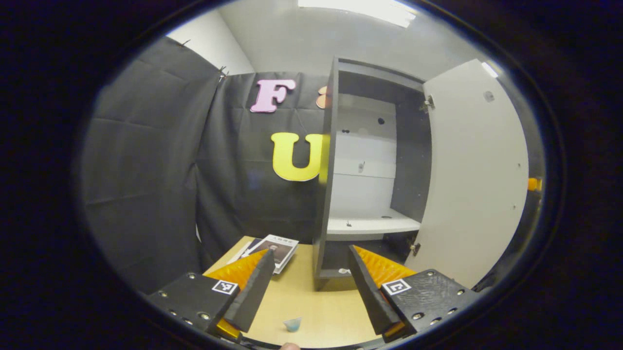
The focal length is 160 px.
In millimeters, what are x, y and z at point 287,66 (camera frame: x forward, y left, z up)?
(1986, 396, 2148)

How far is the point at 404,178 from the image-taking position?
62.4cm

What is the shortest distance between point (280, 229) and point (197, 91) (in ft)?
4.21

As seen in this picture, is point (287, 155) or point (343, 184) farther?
point (287, 155)

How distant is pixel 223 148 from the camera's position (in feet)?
2.96

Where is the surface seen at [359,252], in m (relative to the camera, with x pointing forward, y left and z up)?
(0.131, -0.048, -0.084)

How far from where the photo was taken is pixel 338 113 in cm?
73.7

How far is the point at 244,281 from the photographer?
3.15 inches

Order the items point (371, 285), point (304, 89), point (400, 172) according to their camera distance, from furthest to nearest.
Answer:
1. point (304, 89)
2. point (400, 172)
3. point (371, 285)

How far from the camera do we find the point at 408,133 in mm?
591

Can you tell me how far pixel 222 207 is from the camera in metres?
0.90

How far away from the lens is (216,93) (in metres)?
0.88

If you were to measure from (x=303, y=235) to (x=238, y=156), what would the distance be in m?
0.73

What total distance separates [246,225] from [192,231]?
1.248 feet

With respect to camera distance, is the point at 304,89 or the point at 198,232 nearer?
the point at 198,232

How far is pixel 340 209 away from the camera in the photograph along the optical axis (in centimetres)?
73.6

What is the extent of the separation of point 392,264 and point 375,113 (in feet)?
2.73

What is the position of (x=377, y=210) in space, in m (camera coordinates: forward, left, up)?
(0.725, -0.337, -0.191)

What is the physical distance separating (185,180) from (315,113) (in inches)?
39.10

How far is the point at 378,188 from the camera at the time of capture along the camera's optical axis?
28.60 inches

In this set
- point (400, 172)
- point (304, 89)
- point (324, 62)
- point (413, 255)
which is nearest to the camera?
point (413, 255)

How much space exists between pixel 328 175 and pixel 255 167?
672 mm

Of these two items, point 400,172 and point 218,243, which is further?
point 218,243
